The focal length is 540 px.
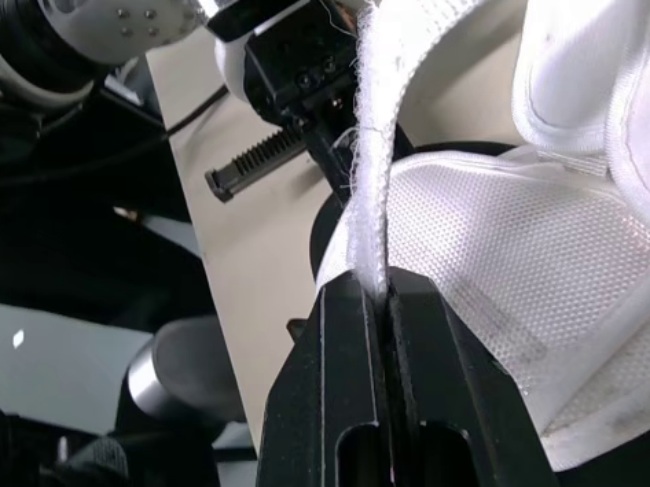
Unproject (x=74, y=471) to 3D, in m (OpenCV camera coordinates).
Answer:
(-0.168, 0.154, 0.364)

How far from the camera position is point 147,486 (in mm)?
382

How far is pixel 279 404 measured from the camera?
0.066 m

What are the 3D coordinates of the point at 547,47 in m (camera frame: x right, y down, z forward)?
(0.061, -0.054, 0.145)

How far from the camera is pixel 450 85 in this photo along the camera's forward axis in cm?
24.5

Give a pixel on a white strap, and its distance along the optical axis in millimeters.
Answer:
(371, 117), 83 millimeters

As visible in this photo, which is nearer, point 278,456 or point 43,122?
point 278,456

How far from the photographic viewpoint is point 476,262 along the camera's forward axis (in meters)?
0.125

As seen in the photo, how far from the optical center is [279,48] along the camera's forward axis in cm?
18.9

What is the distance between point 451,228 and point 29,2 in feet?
0.750

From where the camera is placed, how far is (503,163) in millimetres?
145

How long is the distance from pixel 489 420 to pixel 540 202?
8.3 centimetres

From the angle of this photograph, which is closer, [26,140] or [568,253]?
[568,253]

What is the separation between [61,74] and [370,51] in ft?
0.821

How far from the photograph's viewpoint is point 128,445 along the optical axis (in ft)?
1.315

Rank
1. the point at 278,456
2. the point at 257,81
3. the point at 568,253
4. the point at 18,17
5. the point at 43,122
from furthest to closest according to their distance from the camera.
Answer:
the point at 43,122 > the point at 18,17 > the point at 257,81 > the point at 568,253 > the point at 278,456

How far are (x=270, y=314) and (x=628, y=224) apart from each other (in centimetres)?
16.0

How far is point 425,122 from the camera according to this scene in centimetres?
24.3
